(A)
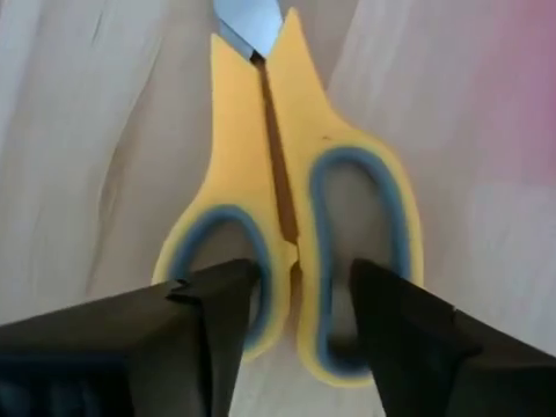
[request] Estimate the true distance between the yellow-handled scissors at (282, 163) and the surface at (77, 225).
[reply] 57 millimetres.
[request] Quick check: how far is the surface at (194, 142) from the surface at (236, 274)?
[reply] 35 millimetres.
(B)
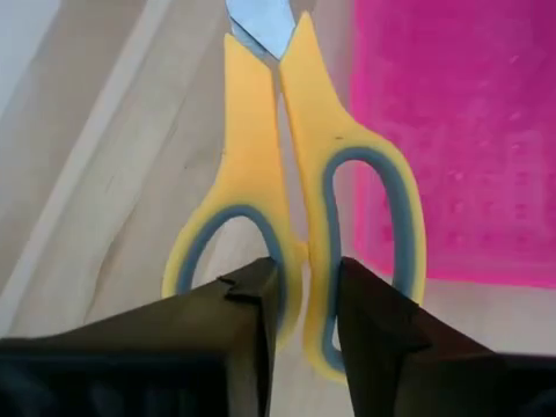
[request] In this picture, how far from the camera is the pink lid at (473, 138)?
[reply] 208 millimetres.
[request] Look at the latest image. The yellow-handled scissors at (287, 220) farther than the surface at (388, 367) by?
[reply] 25 millimetres.
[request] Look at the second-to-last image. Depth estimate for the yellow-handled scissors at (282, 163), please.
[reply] 94 millimetres.
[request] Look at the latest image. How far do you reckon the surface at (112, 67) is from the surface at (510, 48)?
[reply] 227 millimetres.
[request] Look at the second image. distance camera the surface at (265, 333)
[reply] 72 millimetres.
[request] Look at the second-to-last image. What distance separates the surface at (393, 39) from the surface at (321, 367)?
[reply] 85 millimetres.
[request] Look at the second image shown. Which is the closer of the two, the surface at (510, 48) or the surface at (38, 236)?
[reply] The surface at (38, 236).
